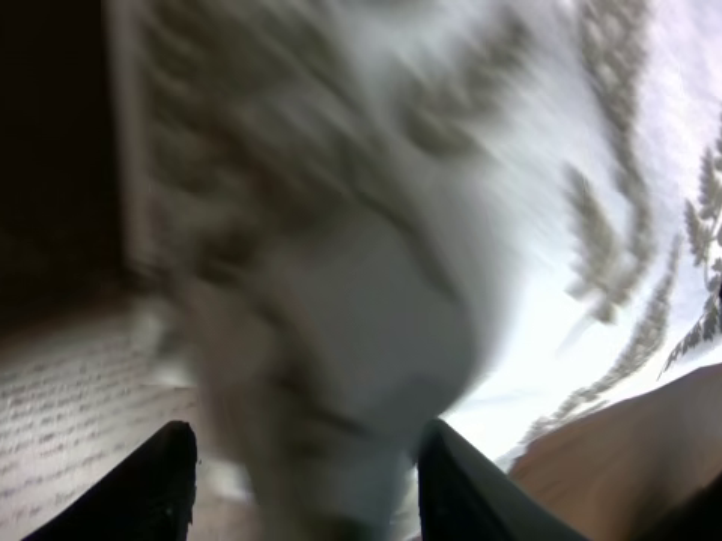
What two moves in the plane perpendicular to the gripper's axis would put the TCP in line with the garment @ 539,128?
right by 3.6 in, up by 1.6 in

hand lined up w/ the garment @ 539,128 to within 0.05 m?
nope

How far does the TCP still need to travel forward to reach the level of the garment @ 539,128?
about 4.7 in

